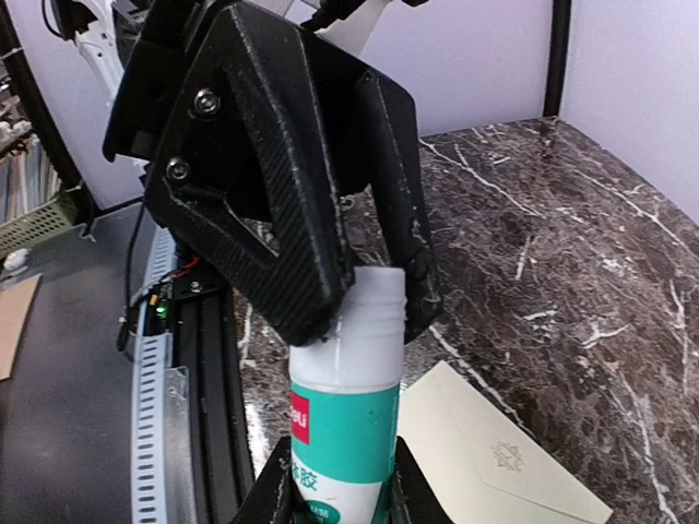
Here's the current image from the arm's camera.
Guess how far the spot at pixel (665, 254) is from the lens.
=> 38.2 cm or so.
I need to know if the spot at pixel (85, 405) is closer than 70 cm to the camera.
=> yes
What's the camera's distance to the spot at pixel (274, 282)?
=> 6.8 cm or so.
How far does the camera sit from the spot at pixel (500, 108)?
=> 71.5 cm from the camera.
